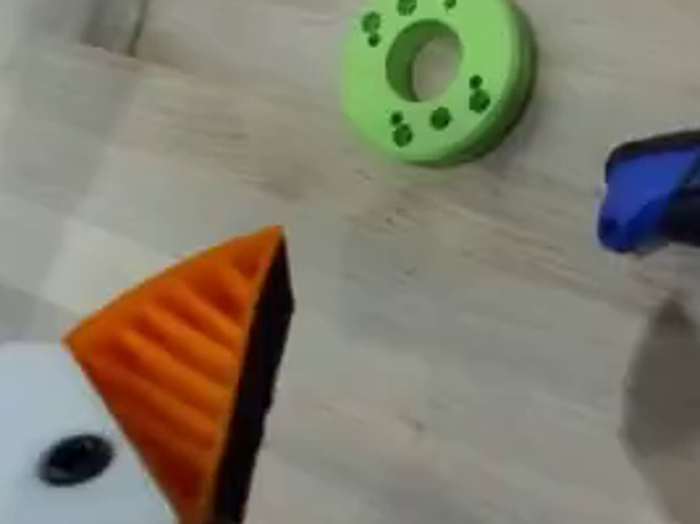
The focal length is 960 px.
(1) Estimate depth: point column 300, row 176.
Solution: 470mm
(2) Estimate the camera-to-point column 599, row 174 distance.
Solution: 391mm
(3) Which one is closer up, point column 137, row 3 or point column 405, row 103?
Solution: point column 405, row 103
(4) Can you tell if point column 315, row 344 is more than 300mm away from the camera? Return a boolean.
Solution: true
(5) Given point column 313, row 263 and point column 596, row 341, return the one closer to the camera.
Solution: point column 596, row 341
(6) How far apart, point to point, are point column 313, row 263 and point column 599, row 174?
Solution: 144mm
